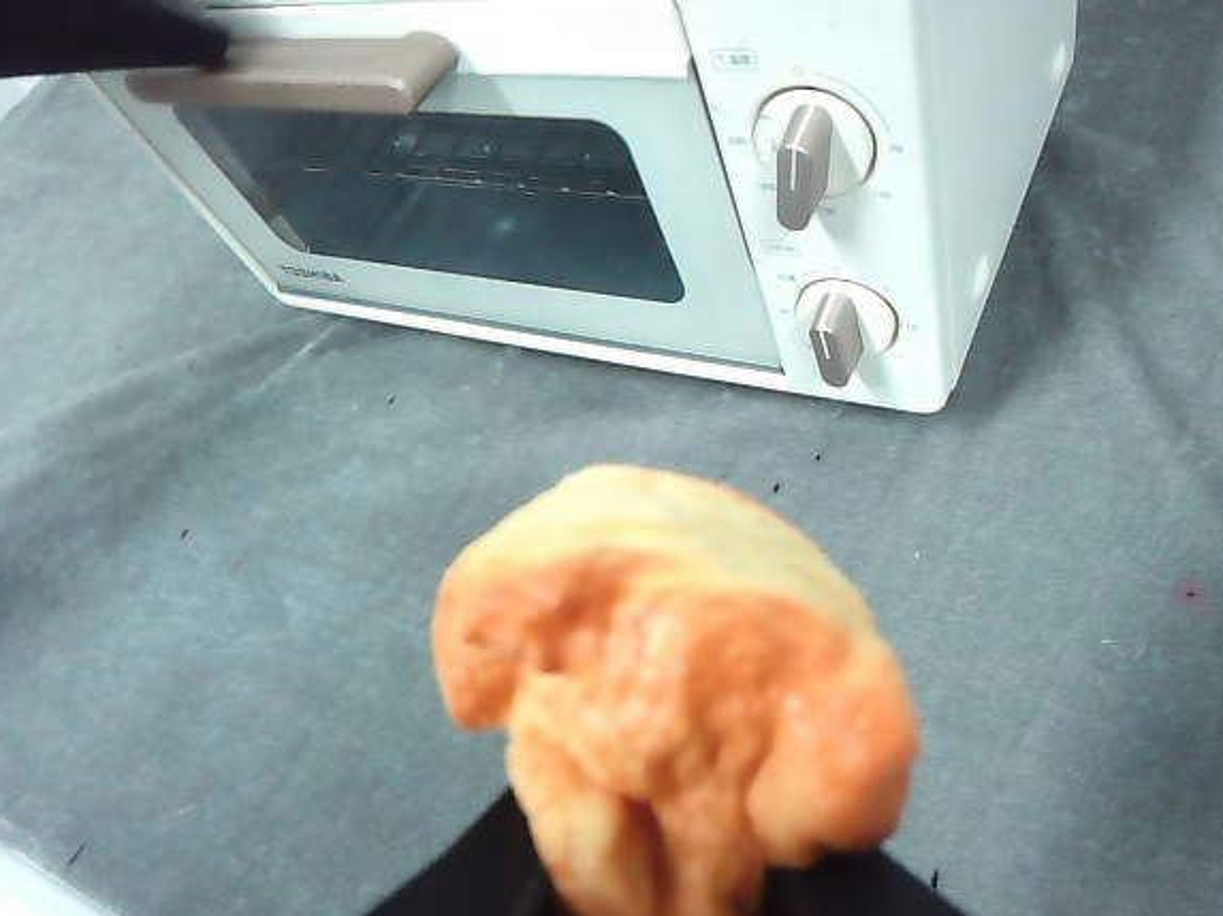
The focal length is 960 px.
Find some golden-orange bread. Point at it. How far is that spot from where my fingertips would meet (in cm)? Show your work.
Where the fingertips would meet: pixel (665, 740), depth ≈ 12.3 cm
Golden-orange bread: pixel (673, 707), depth ≈ 7.7 cm
Ahead = object depth − fingertip depth = 7.7 − 12.3 = -4.6 cm
Right of the fingertips ≈ 0.0 cm
Down from the fingertips ≈ -1.4 cm
Straight-line distance = √(ahead² + right² + down²) = √((-4.6)² + 0.0² + (-1.4)²) = 4.8 cm
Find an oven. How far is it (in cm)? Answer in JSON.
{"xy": [600, 193], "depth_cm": 34.5}
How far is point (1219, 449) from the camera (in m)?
0.355
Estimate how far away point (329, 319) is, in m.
0.539
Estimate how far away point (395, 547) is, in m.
0.441
